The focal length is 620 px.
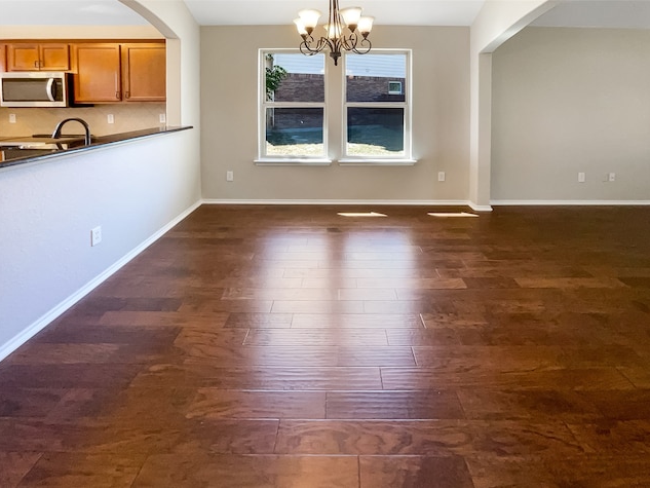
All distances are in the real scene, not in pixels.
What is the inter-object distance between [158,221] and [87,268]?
1793 mm

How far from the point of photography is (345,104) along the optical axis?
7.56 metres

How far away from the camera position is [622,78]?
7.39 m

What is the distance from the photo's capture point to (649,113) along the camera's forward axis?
24.5ft

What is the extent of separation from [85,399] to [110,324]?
91 centimetres

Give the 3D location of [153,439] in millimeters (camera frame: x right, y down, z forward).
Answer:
(-578, 657, 2091)

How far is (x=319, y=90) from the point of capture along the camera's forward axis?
298 inches

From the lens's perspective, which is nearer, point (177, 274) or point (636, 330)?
point (636, 330)

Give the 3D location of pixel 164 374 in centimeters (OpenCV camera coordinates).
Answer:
(-68, 55, 262)

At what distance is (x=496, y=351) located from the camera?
2891 millimetres

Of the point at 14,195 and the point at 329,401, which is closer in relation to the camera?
the point at 329,401

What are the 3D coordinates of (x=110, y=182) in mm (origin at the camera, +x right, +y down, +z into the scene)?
(-1435, -412, 4151)

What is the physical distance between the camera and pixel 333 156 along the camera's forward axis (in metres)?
7.62

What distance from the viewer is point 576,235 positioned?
566 cm

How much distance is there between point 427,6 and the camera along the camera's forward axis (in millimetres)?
6825

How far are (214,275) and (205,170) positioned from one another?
3.58 metres

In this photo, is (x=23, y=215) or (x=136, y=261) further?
(x=136, y=261)

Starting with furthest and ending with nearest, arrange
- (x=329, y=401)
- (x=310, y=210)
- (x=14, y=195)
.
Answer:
(x=310, y=210) → (x=14, y=195) → (x=329, y=401)

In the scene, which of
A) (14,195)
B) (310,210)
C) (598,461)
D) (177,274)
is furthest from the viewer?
(310,210)

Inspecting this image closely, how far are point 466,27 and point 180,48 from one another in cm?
331

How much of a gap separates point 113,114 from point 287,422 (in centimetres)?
627

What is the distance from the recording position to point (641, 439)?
82.4 inches

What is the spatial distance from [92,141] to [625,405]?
3.43 meters
